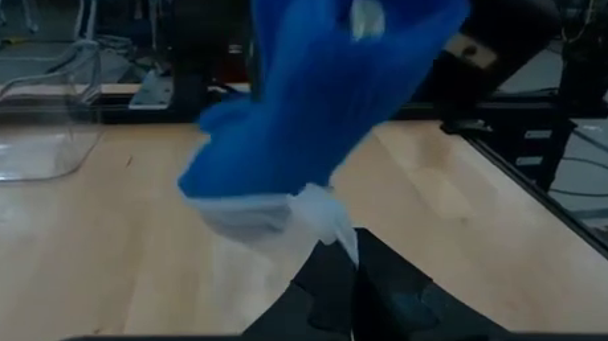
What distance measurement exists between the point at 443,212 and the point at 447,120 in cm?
25.1

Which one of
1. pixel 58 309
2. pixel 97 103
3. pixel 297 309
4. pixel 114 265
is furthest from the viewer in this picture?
pixel 97 103

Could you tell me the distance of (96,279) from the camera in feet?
1.00

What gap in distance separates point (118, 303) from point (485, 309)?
9.90 inches

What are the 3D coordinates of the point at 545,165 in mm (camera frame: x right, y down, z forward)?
(389, -7, 684)

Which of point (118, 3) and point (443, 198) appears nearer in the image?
point (443, 198)

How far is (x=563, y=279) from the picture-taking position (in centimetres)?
32.7

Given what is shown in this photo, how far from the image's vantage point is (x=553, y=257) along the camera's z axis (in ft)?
1.15

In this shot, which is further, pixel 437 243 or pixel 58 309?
pixel 437 243

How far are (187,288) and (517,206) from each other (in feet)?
1.05

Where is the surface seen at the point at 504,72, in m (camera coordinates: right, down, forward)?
(0.090, -0.044, 0.192)

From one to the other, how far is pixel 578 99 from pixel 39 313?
73.7 centimetres

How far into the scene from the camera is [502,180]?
47.2 centimetres

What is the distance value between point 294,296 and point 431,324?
0.02 meters

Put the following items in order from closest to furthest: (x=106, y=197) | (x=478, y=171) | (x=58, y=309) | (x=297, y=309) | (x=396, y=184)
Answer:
1. (x=297, y=309)
2. (x=58, y=309)
3. (x=106, y=197)
4. (x=396, y=184)
5. (x=478, y=171)

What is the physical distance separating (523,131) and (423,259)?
417mm

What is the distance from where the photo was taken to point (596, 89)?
649mm

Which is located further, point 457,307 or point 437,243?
point 437,243

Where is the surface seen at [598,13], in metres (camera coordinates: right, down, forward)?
(0.420, -0.224, 0.603)

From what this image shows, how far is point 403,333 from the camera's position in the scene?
0.06 m

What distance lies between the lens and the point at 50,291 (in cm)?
29.4

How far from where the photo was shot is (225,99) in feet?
1.97

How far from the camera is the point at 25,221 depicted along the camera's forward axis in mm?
365
